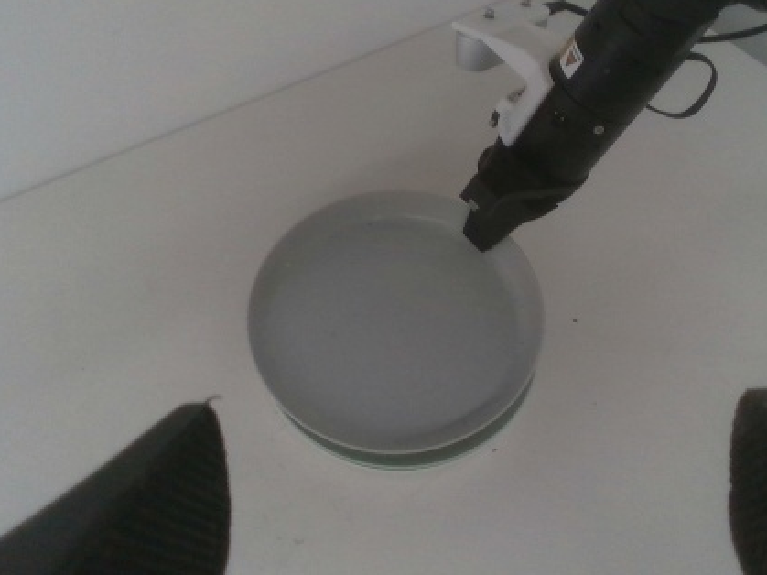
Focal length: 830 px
Is the width of the pale grey bowl located at [387, 319] above 4 inches? (Y/N)
Y

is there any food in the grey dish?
no, it's empty

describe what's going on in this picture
a shallow grey round dish sits on top of a greenish one on a pale surface. a black robot arm with a white bracket reaches in from the top right, with its tip at the dish's rim. dark ridged gripper fingers show at the lower left and right edges.

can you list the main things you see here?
stacked round dishes, a black robot arm, dark gripper fingers

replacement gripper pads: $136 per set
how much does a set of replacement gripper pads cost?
$136

